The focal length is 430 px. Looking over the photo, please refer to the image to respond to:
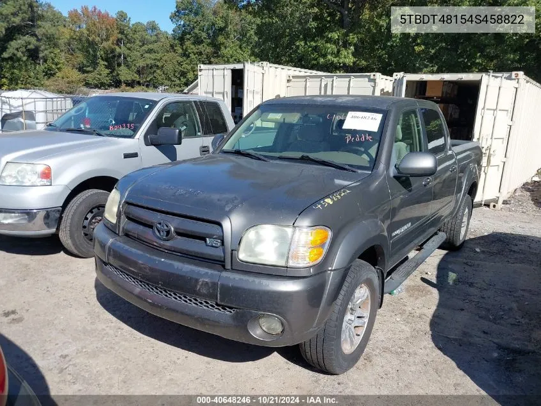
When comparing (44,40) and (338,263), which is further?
(44,40)

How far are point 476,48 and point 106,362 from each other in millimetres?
20874

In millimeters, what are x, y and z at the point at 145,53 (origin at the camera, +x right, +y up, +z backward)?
(-17227, 20530, -58832)

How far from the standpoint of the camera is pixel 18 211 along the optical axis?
167 inches

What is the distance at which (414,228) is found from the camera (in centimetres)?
397

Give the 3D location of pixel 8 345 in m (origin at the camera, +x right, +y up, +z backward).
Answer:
(-1.97, -1.07, -3.22)

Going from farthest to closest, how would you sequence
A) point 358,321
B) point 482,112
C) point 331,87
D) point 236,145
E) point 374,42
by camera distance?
point 374,42
point 331,87
point 482,112
point 236,145
point 358,321

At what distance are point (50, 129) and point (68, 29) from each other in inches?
2852

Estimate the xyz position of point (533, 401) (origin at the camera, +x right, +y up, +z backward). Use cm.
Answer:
(179, -135, -292)

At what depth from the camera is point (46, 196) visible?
4.30 m

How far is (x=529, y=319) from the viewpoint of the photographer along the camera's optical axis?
4.12 meters

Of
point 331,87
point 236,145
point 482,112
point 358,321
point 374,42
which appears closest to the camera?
point 358,321

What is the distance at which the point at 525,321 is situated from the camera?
13.3 feet

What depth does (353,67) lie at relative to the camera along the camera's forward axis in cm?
2222

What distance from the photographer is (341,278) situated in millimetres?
2664

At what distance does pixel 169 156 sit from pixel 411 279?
336 centimetres

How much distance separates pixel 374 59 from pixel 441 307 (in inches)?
779

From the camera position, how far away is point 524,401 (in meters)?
2.91

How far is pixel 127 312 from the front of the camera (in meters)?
3.79

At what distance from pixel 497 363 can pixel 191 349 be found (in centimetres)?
238

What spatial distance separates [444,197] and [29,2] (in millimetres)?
53360

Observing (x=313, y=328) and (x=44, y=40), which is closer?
(x=313, y=328)

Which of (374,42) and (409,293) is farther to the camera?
(374,42)
